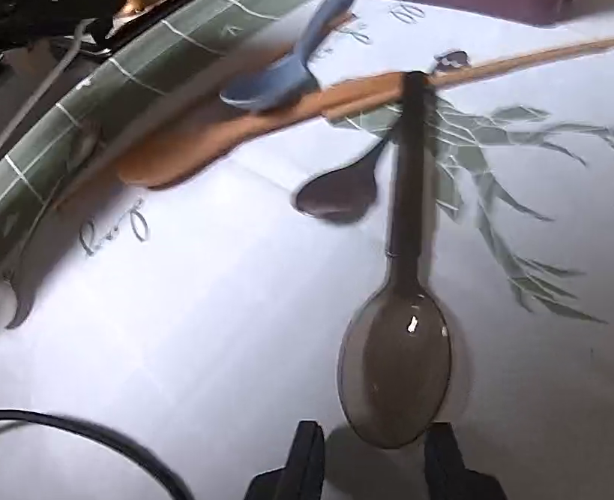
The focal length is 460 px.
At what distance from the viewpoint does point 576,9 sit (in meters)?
0.237

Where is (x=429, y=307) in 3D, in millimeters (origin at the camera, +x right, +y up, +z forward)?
(39, -18, 141)

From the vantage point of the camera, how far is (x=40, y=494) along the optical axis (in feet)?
0.448

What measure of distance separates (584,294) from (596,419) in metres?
0.043

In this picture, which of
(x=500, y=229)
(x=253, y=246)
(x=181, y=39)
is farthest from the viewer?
(x=181, y=39)

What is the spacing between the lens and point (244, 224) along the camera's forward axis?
0.601 feet

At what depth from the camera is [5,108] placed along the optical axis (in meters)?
0.350

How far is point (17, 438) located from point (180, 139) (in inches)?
6.06

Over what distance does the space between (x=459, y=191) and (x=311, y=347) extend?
0.081m

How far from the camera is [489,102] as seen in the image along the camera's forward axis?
0.195 meters

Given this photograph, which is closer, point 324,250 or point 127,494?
point 127,494

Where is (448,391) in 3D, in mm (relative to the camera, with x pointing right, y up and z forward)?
(41, -41, 125)

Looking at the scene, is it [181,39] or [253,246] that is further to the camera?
[181,39]

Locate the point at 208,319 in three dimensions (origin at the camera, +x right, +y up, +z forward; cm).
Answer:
(-3.6, -2.4, 16.2)

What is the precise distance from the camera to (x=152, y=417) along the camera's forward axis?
0.475ft

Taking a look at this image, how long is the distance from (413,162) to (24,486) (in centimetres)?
20.4

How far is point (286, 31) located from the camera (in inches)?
10.88

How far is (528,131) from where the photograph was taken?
0.180m

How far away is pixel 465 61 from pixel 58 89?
30.2cm

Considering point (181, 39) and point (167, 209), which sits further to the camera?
point (181, 39)

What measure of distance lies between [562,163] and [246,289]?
0.443ft

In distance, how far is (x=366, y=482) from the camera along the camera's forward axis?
0.382 feet

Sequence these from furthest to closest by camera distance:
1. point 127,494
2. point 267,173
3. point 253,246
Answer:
1. point 267,173
2. point 253,246
3. point 127,494
